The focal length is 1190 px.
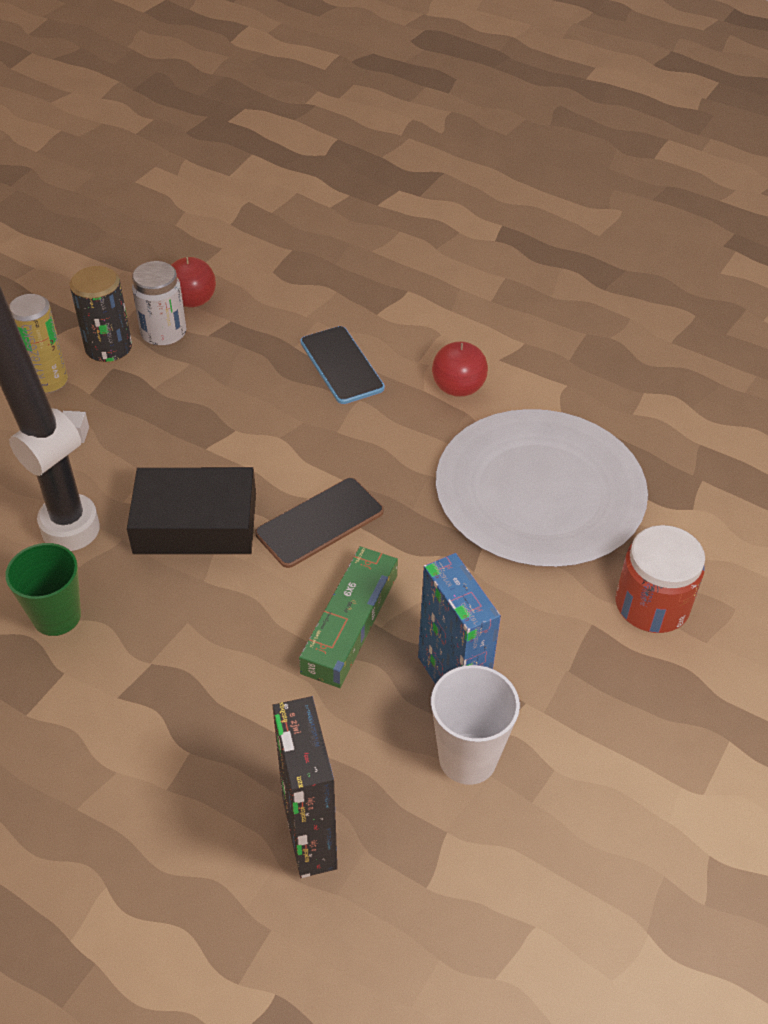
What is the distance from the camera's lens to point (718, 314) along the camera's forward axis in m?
1.739

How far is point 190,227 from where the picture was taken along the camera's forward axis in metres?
1.860

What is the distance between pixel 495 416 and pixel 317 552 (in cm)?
32.0

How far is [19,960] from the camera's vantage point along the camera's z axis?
1.112 metres

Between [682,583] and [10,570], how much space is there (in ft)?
2.421

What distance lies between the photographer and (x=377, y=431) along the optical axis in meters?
1.573

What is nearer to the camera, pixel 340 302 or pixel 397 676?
pixel 397 676

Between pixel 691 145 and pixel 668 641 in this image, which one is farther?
pixel 691 145

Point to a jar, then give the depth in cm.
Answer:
(158, 303), 161.4 cm

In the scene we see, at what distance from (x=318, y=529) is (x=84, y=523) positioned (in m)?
0.280

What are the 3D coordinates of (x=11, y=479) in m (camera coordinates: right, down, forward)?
(-0.473, -0.041, 1.508)

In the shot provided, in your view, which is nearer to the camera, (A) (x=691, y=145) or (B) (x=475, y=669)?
(B) (x=475, y=669)

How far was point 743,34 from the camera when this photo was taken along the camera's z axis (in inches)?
89.99

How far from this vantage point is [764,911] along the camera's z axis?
1.153 metres

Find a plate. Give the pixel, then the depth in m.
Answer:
(541,487), 1.506 m

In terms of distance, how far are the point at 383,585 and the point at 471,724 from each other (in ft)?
0.647

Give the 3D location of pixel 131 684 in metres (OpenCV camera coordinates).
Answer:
(-0.279, 0.191, 1.312)

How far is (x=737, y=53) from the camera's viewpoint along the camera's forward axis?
2.238 meters

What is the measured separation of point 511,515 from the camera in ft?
4.838
